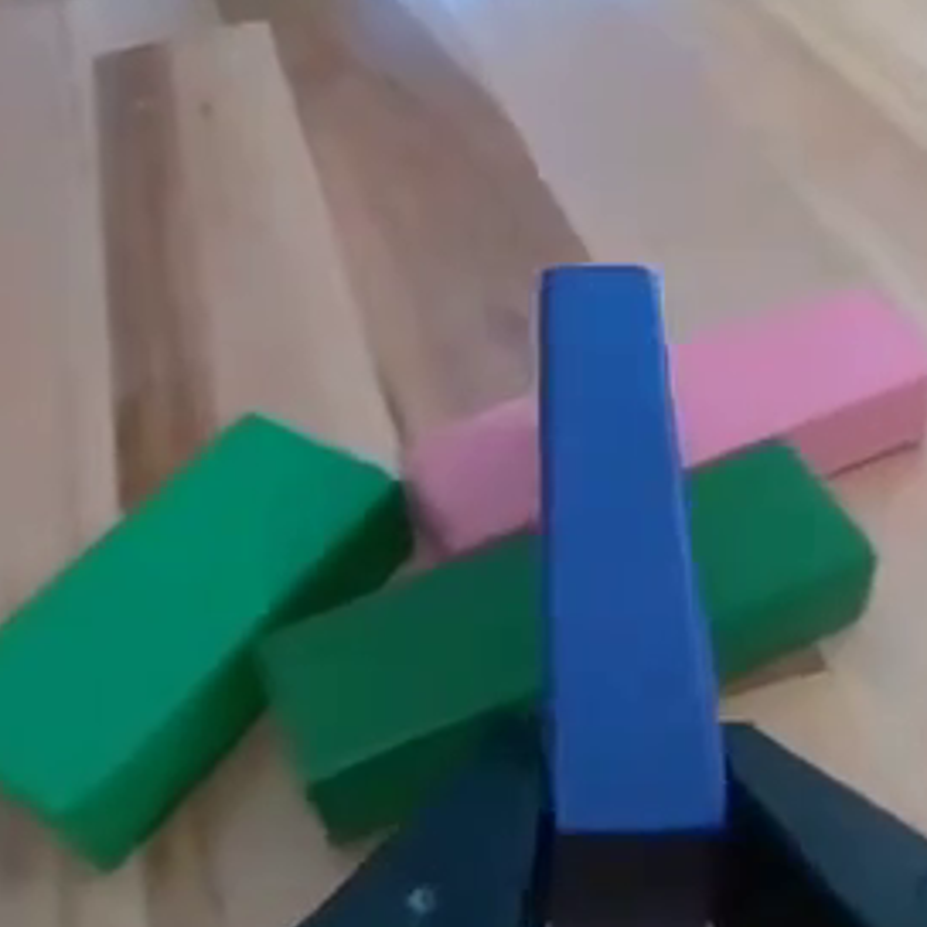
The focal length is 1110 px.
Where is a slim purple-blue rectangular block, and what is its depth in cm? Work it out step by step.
Location: (632, 690)
Endpoints: (547, 606), (697, 603)
Apparent size = √((697 − 547)² + (606 − 603)²) = 150 px
True size ≈ 1.4 cm
Distance from the camera = focal length × true size ÷ apparent size = 1110 × 1.4 ÷ 150 = 10.4 cm
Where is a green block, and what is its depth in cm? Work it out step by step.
Location: (93, 710)
Endpoints: (5, 793), (345, 453)
Apparent size = √((345 − 5)² + (793 − 453)²) = 481 px
True size ≈ 6.0 cm
Distance from the camera = focal length × true size ÷ apparent size = 1110 × 6.0 ÷ 481 = 13.8 cm
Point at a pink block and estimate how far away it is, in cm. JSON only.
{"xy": [819, 373], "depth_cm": 15.8}
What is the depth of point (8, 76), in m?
0.273
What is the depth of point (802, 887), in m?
0.076
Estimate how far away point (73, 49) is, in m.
0.279
